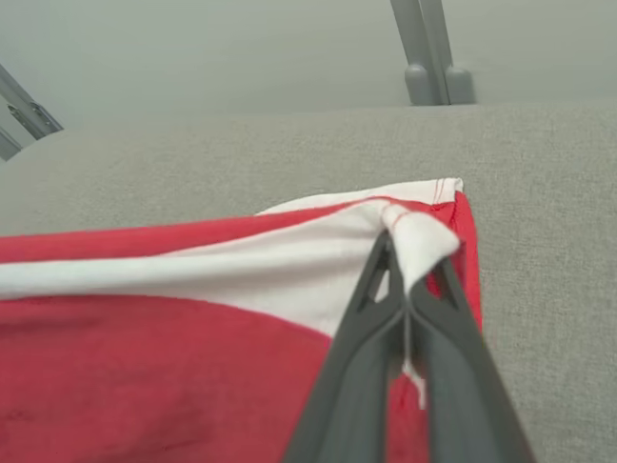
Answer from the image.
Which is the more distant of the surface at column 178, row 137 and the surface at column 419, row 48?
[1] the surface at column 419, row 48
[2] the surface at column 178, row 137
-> 1
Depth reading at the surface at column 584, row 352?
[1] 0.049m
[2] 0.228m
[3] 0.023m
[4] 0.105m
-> 2
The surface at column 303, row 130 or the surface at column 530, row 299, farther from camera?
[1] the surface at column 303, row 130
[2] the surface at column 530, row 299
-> 1
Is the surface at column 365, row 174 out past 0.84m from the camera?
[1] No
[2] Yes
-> 1
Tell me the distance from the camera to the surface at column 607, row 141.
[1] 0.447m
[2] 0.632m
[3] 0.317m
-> 3
